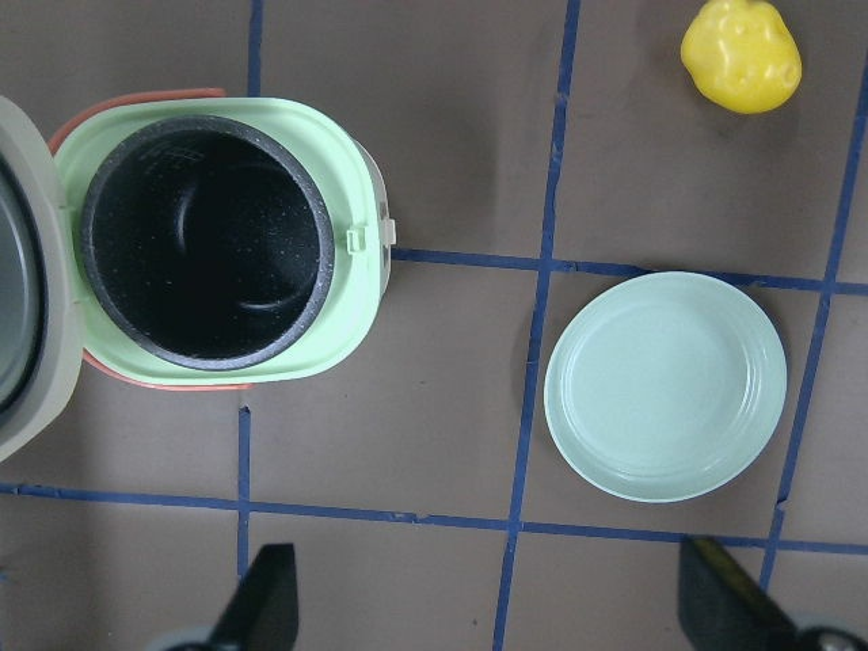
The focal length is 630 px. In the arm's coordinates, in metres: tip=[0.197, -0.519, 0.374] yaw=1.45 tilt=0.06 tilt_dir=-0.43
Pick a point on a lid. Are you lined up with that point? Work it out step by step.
Lid: at (46, 366)
Going straight down, the gripper lands at: (460, 325)
Gap right in the image ≈ -0.218 m
Gap up in the image ≈ 0.015 m (measured in the arm's xy plane; from this camera angle, the point appears below the landing spot)
Image right, in the arm's axes = (cos(yaw), sin(yaw)) = (cos(1.45), sin(1.45)) = (0.121, 0.993)
Image up, in the arm's axes = (-sin(yaw), cos(yaw)) = (-0.993, 0.121)
Move = gap right × image right + gap up × image up = -0.218 × (0.121, 0.993) + 0.015 × (-0.993, 0.121) = (-0.041, -0.215) m
Target = tip + move = (0.197, -0.519) + (-0.041, -0.215) = (0.156, -0.734) m
Distance to move = √((-0.041)² + (-0.215)²) = 0.219 m
Lined up (within 0.02 m)? 0.219 ≥ 0.02, so no
